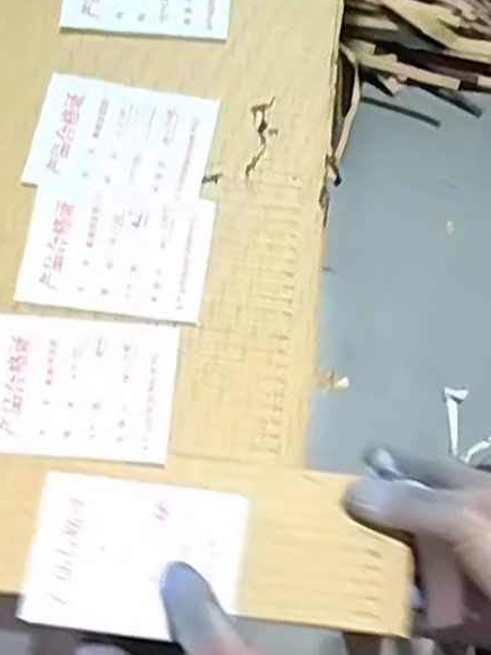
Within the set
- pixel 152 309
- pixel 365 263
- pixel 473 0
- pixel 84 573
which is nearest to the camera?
pixel 84 573

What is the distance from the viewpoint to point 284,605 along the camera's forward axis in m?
0.39

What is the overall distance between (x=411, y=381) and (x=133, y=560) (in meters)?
1.30

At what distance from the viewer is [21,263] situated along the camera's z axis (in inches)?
17.27

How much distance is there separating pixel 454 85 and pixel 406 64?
0.10 meters

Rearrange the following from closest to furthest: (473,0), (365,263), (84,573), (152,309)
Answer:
1. (84,573)
2. (152,309)
3. (473,0)
4. (365,263)

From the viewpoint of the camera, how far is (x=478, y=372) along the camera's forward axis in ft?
5.19

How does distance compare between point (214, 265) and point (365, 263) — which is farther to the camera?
point (365, 263)

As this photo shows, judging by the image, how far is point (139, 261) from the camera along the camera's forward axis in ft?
1.46

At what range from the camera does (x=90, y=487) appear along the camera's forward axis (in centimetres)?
41.1

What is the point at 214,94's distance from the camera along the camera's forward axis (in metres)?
0.48

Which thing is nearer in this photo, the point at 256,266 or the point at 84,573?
the point at 84,573

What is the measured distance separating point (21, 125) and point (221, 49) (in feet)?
0.43

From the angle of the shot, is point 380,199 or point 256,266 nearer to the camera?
point 256,266

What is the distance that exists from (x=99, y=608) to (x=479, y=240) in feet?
4.04

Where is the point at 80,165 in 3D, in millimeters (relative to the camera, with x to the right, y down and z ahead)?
(-97, -95, 460)

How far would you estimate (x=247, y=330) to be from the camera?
0.44 meters

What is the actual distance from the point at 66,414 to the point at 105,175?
0.470ft

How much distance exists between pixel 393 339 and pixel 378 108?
1.516 feet

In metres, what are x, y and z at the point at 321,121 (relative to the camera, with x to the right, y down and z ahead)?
(0.047, -0.126, 0.485)

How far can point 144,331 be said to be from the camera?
0.43 meters

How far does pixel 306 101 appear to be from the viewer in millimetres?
484

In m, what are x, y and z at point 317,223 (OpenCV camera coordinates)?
(0.042, -0.061, 0.462)
